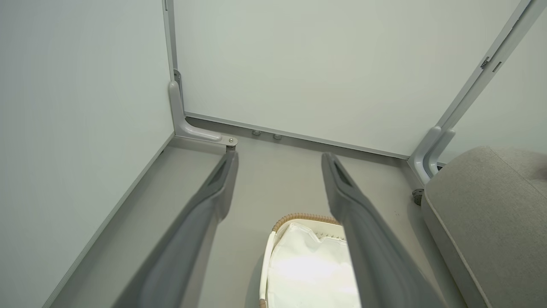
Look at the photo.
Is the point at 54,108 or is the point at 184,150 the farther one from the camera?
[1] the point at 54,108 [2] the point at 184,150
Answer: [2] the point at 184,150
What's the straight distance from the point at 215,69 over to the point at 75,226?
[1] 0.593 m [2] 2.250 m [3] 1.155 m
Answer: [1] 0.593 m
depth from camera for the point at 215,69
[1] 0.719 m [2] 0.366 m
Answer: [1] 0.719 m
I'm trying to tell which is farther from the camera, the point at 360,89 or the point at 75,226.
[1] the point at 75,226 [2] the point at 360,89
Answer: [2] the point at 360,89
